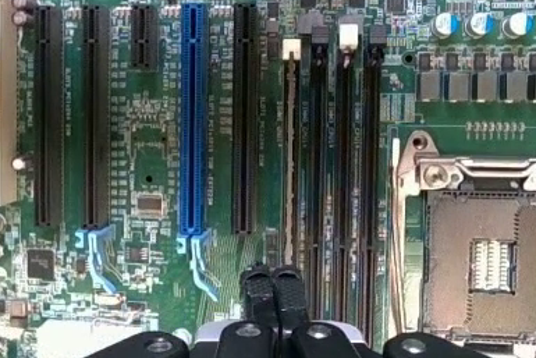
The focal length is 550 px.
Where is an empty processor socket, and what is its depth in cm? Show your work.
Location: (492, 258)
Edge pixels: (489, 337), (496, 192)
Size in pixels = sqrt((496 - 489)^2 + (337 - 192)^2) = 145 px
Real size ≈ 5.6 cm
Distance from the camera = focal length * real size / size in pixels = 550 * 5.6 / 145 = 21.2 cm
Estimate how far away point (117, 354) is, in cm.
9.9
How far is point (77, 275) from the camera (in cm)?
23.0
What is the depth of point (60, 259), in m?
0.231
